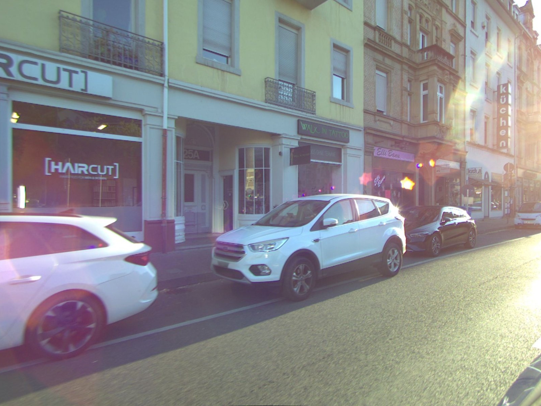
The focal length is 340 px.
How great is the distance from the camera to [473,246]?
11.1 meters

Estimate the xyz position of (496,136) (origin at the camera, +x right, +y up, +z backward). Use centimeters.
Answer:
(1756, 494, -2610)

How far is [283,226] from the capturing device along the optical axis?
5.58 meters

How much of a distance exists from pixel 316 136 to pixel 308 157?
85 cm

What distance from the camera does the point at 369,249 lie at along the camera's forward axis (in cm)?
646

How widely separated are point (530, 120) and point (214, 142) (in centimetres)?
3275

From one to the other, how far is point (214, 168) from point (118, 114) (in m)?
5.06

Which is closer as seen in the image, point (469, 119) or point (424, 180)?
point (424, 180)

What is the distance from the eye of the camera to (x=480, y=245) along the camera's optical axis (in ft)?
37.6

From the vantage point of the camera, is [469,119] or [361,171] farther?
[469,119]

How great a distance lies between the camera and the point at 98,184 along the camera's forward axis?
489 inches

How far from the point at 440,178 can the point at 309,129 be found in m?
15.1

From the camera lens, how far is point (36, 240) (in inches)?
133

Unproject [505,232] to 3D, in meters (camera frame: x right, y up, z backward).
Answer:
(11.44, -1.36, -16.42)

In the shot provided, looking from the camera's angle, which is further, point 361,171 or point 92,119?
point 361,171

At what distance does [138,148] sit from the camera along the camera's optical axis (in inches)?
346

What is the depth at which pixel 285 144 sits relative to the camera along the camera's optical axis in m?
11.8

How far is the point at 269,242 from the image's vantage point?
5219 millimetres

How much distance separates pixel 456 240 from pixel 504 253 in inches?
51.0

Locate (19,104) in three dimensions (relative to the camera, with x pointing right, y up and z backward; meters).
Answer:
(-6.19, 2.33, -8.20)

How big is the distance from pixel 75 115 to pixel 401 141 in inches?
561

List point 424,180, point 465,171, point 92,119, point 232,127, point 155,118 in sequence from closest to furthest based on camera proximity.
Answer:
point 155,118 < point 92,119 < point 232,127 < point 424,180 < point 465,171

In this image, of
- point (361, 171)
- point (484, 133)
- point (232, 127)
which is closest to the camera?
point (232, 127)
